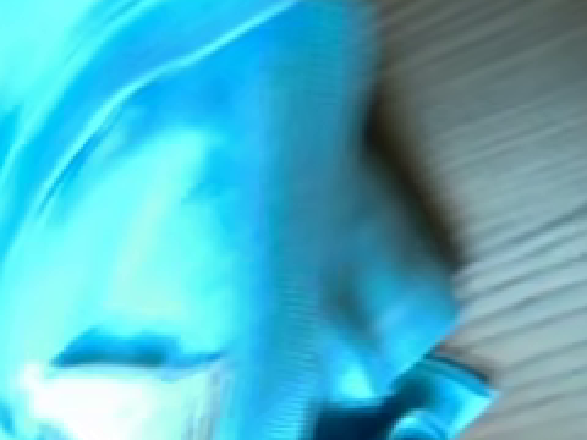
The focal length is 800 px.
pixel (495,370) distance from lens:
24 cm
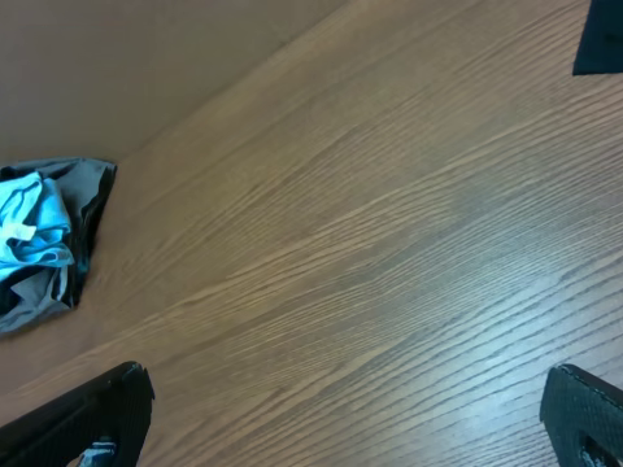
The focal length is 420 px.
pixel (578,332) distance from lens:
33 cm
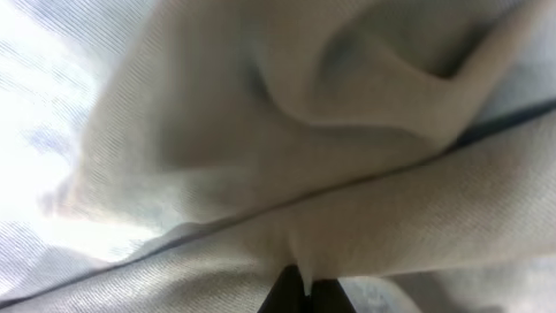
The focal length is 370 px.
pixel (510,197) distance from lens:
8 cm
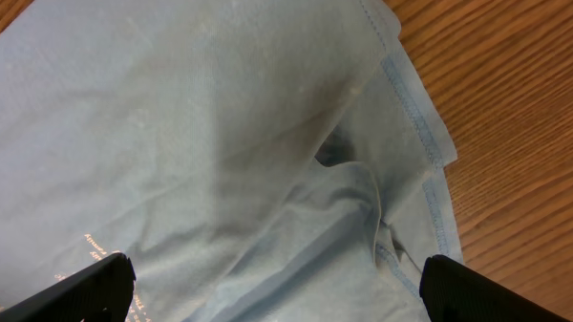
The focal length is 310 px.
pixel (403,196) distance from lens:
21 cm
